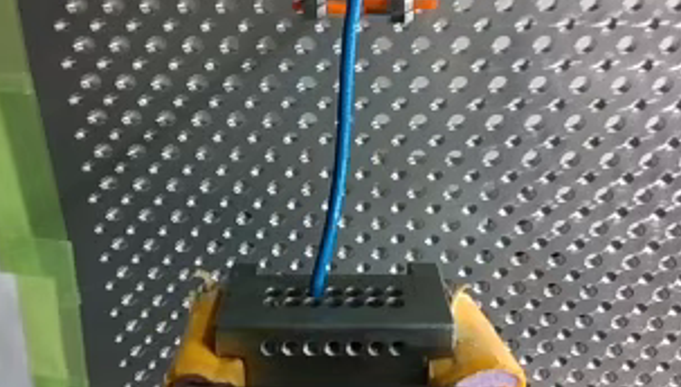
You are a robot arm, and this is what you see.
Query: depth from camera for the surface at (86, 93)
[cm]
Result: 37.6 centimetres
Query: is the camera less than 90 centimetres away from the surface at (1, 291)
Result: yes
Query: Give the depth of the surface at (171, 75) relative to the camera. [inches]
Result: 14.5 inches
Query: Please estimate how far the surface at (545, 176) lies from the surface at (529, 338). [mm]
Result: 104 millimetres
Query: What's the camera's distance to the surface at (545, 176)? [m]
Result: 0.375 metres
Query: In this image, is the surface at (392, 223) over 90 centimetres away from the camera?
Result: no
